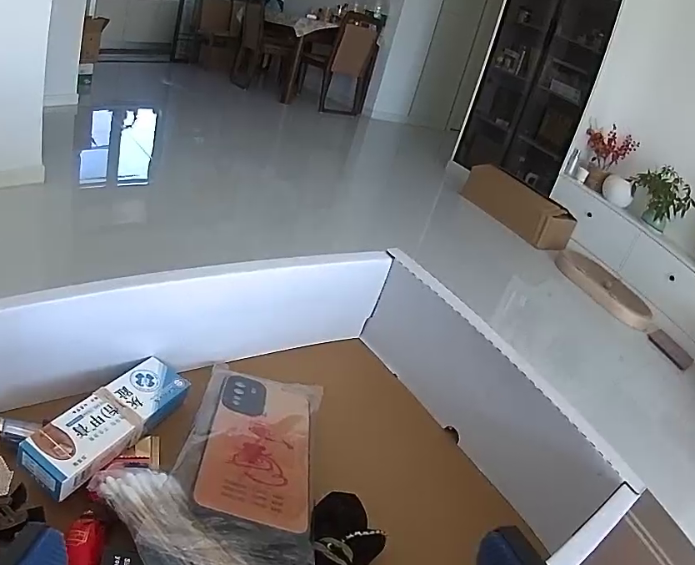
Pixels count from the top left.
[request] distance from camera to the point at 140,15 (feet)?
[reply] Roughly 13.3ft
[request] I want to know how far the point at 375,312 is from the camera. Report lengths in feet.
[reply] Roughly 1.6ft
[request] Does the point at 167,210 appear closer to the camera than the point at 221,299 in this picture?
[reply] Nope
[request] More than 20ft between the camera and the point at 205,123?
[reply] Nope
